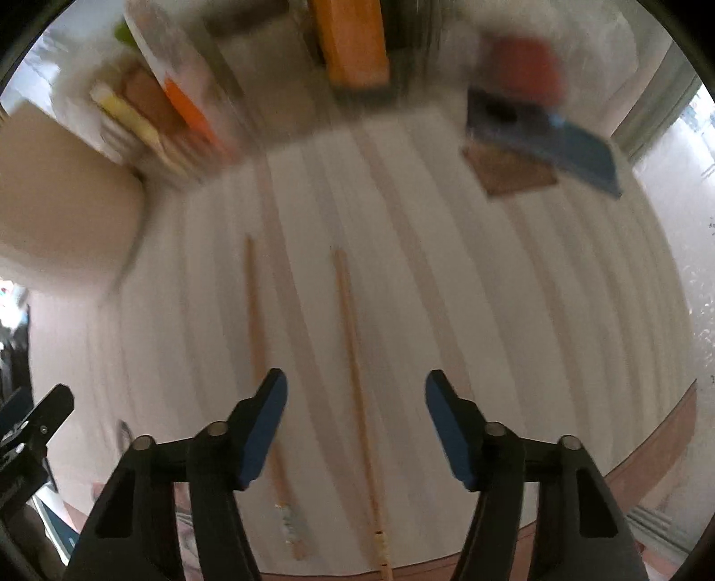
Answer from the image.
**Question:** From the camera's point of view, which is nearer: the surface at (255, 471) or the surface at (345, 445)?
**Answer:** The nearer one is the surface at (255, 471).

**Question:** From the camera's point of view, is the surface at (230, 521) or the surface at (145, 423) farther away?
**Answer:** The surface at (145, 423) is further away.

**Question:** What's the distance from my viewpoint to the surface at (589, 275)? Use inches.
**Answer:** Depth: 7.0 inches.

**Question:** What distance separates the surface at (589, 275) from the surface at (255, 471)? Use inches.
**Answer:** Around 10.7 inches, point to point.

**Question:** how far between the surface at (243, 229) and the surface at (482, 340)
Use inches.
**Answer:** I'd say 8.9 inches.

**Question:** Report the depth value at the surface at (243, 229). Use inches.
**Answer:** Its depth is about 9.3 inches.

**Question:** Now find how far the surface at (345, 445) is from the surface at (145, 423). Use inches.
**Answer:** It's about 9.2 inches.

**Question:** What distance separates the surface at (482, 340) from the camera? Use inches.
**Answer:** The surface at (482, 340) sits about 7.3 inches away.

